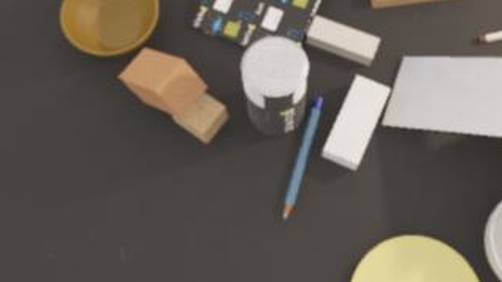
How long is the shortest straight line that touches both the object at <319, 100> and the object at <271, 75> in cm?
0.7
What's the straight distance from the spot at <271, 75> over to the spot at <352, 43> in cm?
16.5
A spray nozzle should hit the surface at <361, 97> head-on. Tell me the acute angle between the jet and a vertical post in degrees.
0
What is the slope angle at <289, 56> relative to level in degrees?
0
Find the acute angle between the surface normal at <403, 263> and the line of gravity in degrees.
0
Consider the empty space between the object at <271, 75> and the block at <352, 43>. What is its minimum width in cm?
6.3
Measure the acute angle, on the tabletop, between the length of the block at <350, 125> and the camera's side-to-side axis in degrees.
64
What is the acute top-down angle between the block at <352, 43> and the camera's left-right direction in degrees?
24
